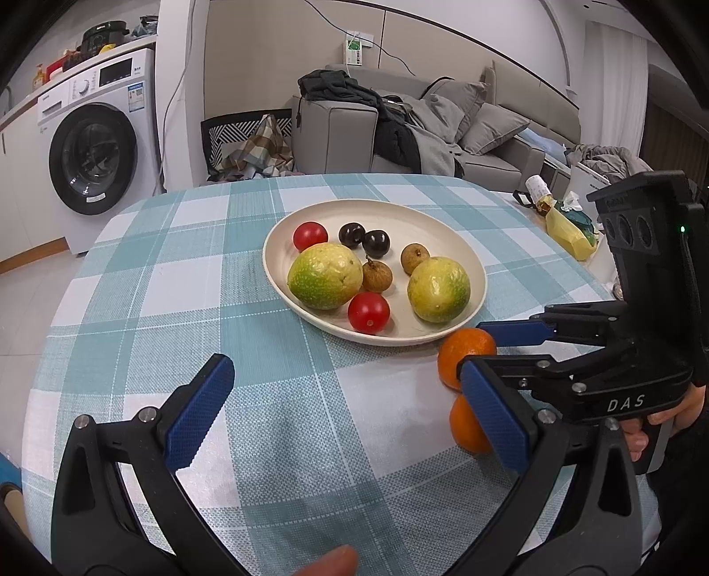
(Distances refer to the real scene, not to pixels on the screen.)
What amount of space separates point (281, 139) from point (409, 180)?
3.900 ft

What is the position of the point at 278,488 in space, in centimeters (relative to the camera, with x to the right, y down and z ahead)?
(-3.5, 10.9, 10.8)

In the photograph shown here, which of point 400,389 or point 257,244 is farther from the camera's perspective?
point 257,244

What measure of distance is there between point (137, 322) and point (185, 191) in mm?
269

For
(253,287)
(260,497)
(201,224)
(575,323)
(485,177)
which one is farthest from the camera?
(485,177)

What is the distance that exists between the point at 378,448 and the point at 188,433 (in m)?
0.105

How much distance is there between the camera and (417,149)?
3.111 feet

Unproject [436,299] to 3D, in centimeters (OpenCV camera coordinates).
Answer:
(5.9, 1.4, 17.2)

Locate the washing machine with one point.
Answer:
(95,151)

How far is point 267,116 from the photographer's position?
4.169ft

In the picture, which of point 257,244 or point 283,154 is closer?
point 257,244

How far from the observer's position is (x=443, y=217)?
35.7 cm

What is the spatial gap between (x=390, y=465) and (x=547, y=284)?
27.7 centimetres

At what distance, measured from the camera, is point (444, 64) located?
4.418 ft

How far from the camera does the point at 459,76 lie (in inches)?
56.05

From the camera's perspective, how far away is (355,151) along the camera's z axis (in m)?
0.899

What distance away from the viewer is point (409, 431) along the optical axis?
0.458 feet

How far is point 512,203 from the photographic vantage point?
73.1 centimetres
